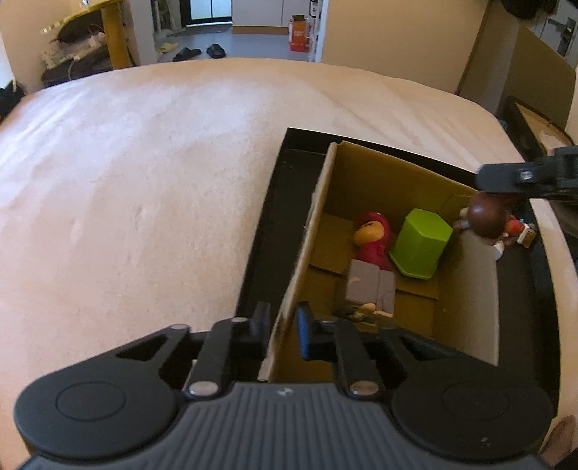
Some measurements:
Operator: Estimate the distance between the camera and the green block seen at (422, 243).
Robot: 8.8 in
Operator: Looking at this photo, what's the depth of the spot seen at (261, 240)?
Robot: 10.7 in
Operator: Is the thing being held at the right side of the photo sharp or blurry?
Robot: Blurry
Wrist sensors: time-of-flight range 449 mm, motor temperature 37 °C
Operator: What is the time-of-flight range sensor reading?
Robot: 449 mm
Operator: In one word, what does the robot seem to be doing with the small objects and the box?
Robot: Sorting
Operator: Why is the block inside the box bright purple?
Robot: It isn't purple; it's green.
